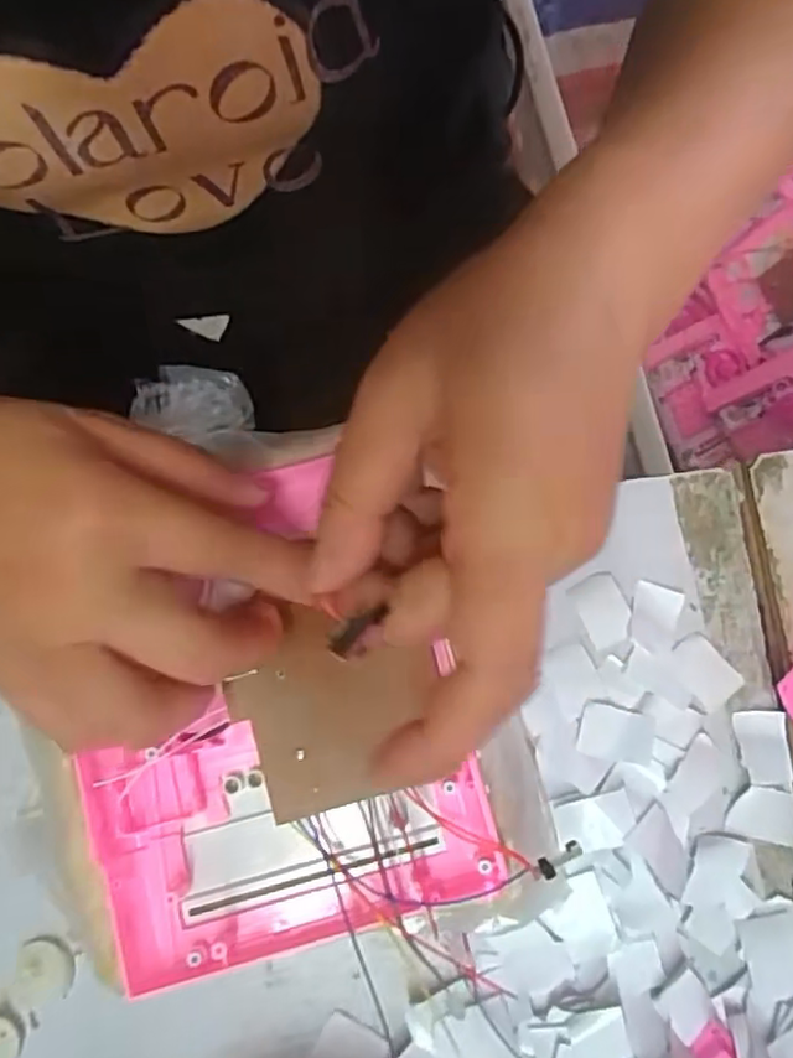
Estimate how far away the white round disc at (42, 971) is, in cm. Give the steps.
Opposite edges: (40, 935), (39, 1005)
Actual span ~ 2.6 cm
Span in the image = sqrt((40 - 39)**2 + (1005 - 935)**2) = 70 px
Focal length ~ 780 px
Depth = focal length * actual span / span in the image = 780 * 2.6 / 70 = 29.0 cm
